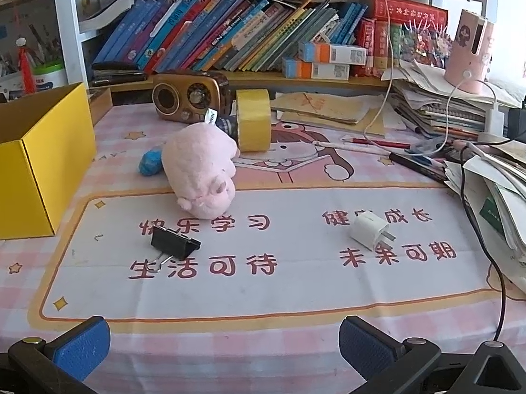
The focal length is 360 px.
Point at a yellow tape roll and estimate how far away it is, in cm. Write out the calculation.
Pixel: (255, 120)
Endpoints: (237, 121), (271, 120)
Size in pixels = √((271 - 237)² + (121 - 120)²) = 34 px
Physical size ≈ 4.5 cm
Distance from the camera = focal length × physical size / size in pixels = 360 × 4.5 / 34 = 47.6 cm
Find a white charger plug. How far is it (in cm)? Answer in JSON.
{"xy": [368, 231], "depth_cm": 33.0}
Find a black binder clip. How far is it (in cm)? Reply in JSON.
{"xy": [175, 243], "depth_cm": 33.5}
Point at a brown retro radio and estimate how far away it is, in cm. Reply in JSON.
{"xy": [188, 96], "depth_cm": 57.2}
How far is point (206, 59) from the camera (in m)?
0.750
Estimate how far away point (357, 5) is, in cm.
66.0
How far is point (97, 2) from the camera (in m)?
0.788
